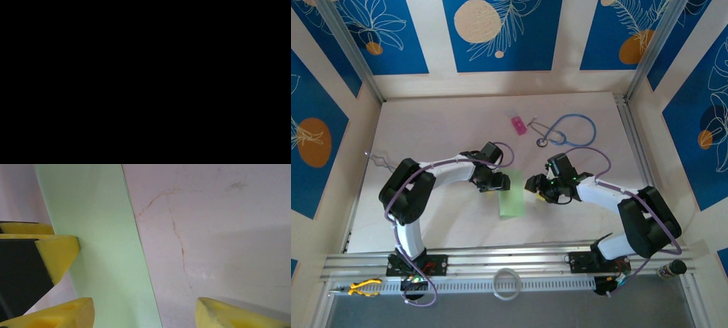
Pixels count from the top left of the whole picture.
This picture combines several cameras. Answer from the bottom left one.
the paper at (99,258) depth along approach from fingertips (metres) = 0.076
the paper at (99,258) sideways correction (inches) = 1.6 left
